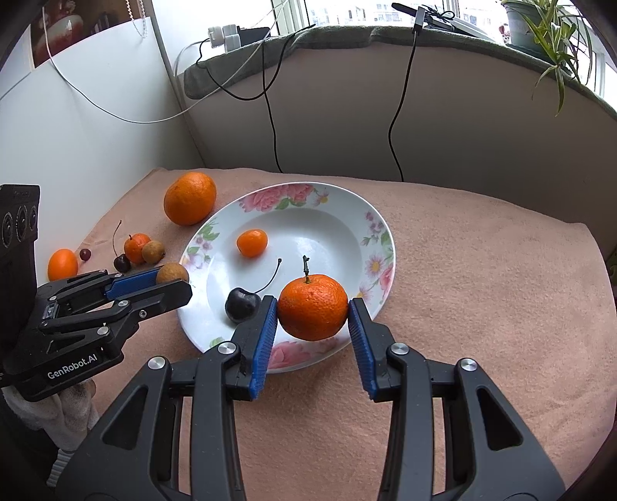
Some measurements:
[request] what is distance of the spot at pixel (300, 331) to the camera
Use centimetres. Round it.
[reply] 11
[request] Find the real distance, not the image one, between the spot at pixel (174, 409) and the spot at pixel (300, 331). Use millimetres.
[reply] 69
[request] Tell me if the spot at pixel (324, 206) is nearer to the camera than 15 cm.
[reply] no
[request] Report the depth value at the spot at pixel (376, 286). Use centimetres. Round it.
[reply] 15
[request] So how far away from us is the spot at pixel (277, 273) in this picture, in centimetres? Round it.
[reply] 20
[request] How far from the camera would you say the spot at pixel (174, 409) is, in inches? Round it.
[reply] 2
